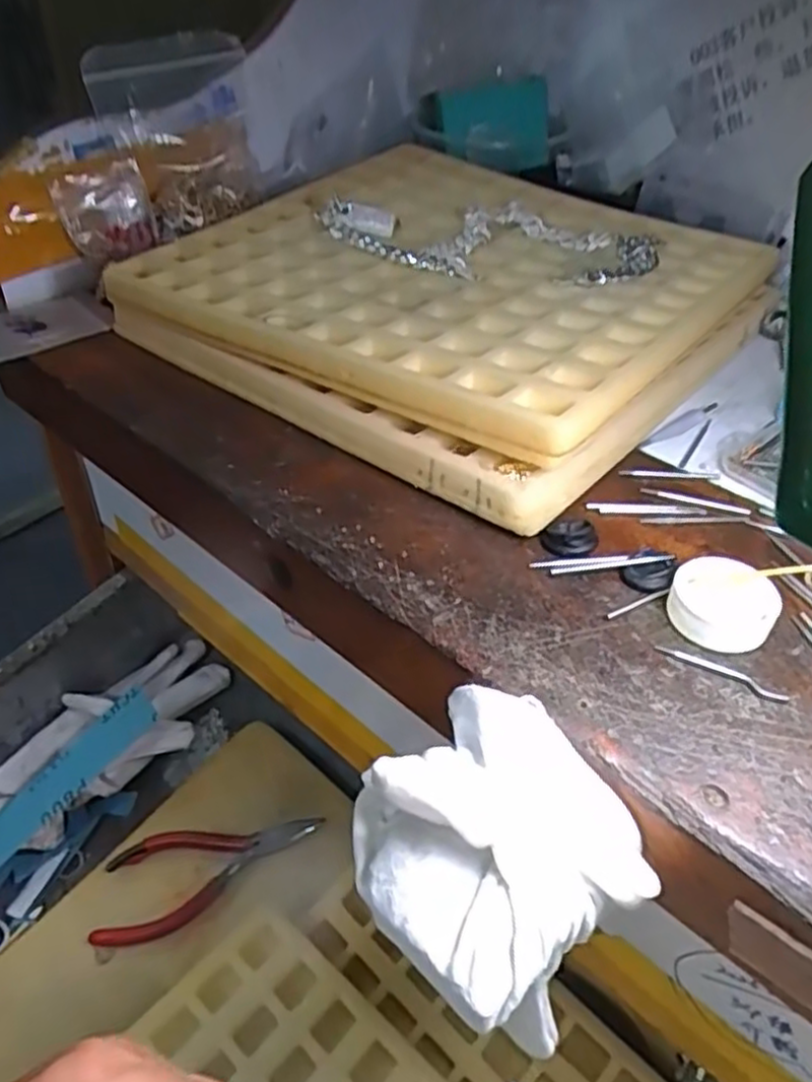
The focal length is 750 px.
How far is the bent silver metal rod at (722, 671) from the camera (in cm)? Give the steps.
Edge pixels: (658, 645), (789, 703)
Real size ≈ 4.4 cm
Size in the image = √((789 − 658)² + (703 − 645)²) = 143 px
Distance from the camera = focal length × real size ÷ size in the image = 750 × 4.4 ÷ 143 = 23.1 cm
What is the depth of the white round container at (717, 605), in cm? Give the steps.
Edge pixels: (666, 605), (782, 605)
Real size ≈ 3.8 cm
Size in the image = 782 − 666 = 116 px
Distance from the camera = focal length × real size ÷ size in the image = 750 × 3.8 ÷ 116 = 24.6 cm
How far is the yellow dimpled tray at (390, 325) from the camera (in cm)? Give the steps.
Edge pixels: (106, 291), (775, 253)
Real size ≈ 34.9 cm
Size in the image = √((775 − 106)² + (291 − 253)²) = 670 px
Distance from the camera = focal length × real size ÷ size in the image = 750 × 34.9 ÷ 670 = 39.1 cm
